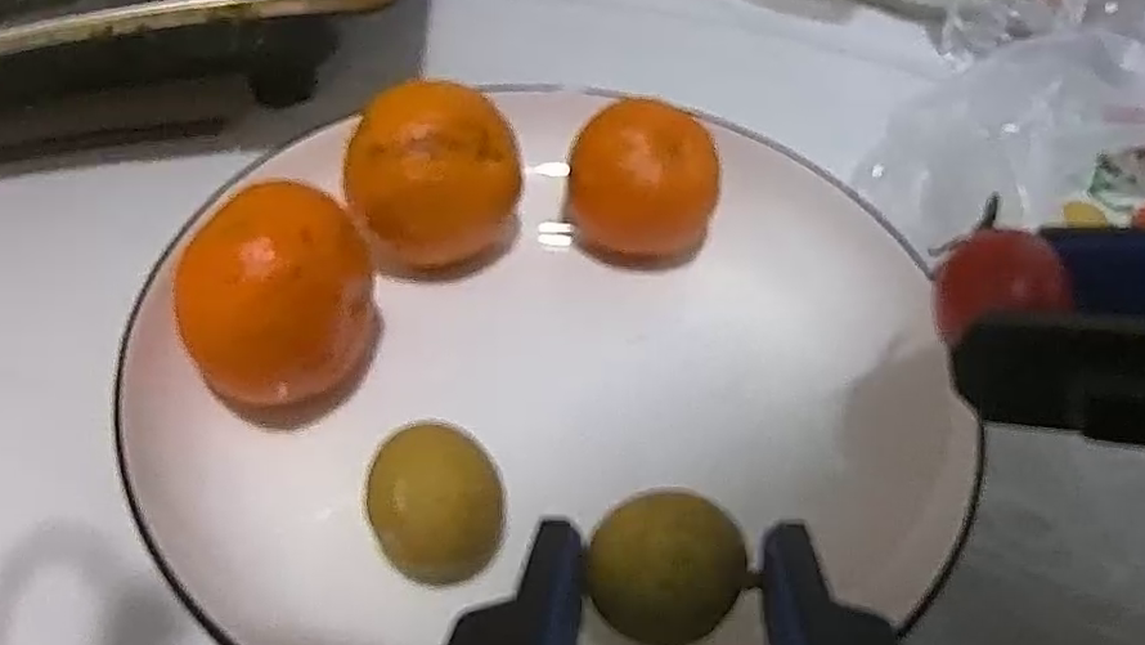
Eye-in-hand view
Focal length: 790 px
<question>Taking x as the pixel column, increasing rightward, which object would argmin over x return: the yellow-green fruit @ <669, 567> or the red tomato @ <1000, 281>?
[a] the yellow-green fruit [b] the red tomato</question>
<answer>[a]</answer>
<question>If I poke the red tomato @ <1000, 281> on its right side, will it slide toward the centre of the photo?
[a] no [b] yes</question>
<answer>[b]</answer>
